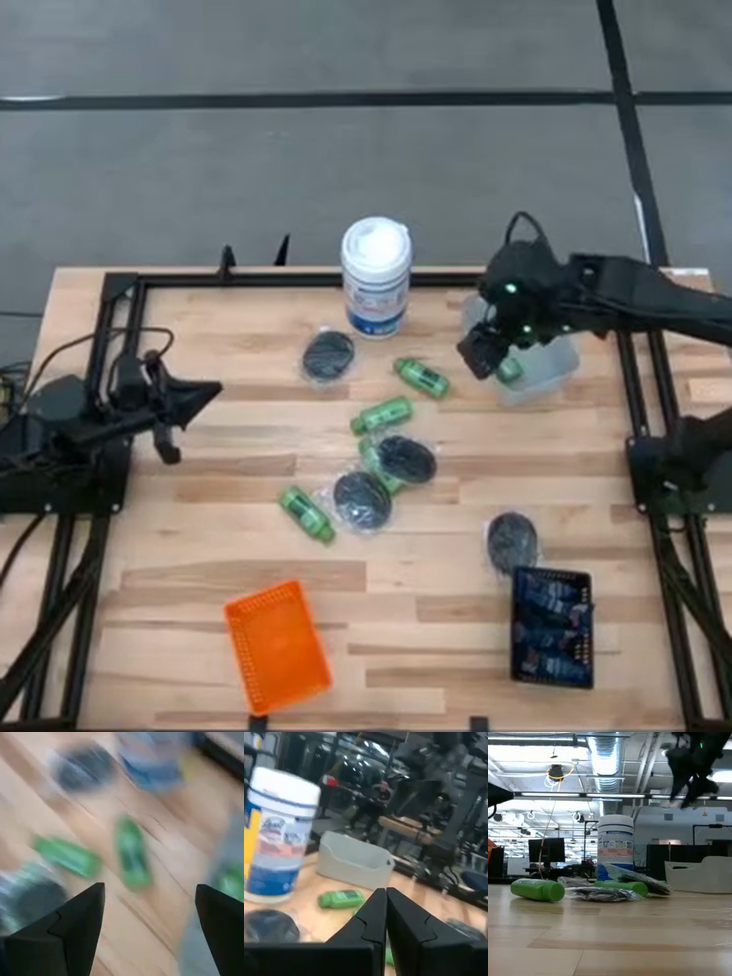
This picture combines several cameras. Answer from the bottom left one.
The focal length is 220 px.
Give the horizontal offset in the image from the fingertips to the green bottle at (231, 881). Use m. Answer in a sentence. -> For the fingers to line up with the green bottle at (231, 881), the hand should shift 0.118 m to the right.
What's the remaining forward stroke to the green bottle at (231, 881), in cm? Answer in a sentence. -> Projected onto the approach axis, the distance from the fingertips to the green bottle at (231, 881) comes to 15.3 cm.
